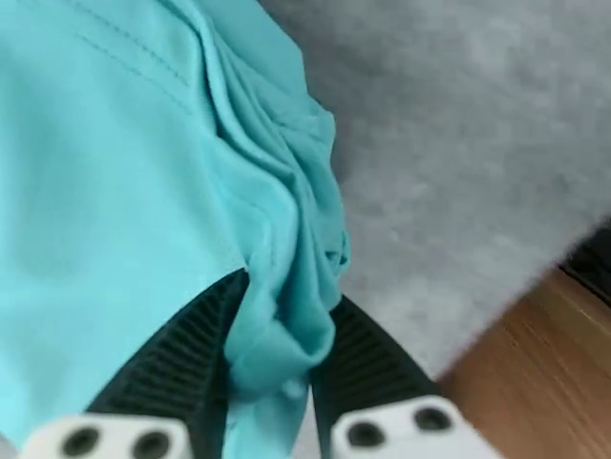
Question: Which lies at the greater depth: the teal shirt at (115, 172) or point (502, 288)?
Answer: point (502, 288)

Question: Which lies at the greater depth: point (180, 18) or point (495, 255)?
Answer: point (495, 255)

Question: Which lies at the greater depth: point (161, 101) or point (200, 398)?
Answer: point (161, 101)

